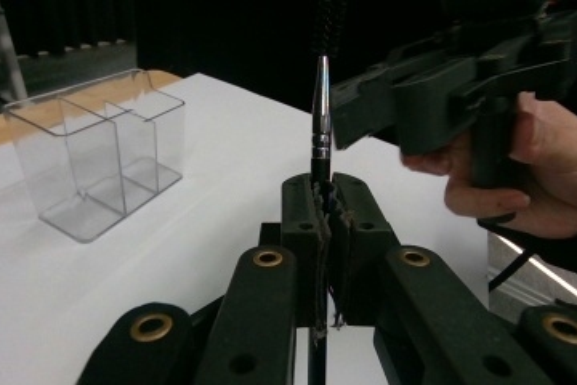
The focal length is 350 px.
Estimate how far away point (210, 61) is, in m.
1.14
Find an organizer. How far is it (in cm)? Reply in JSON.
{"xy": [98, 132], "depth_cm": 25.0}
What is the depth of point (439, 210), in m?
0.42
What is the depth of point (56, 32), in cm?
200.1
